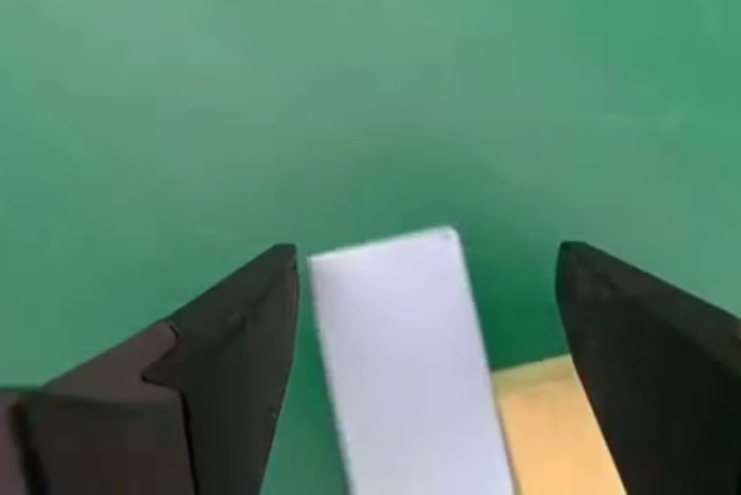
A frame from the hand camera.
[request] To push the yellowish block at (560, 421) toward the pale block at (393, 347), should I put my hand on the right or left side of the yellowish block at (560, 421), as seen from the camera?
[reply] Right
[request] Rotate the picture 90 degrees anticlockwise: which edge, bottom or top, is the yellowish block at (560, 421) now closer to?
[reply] Top
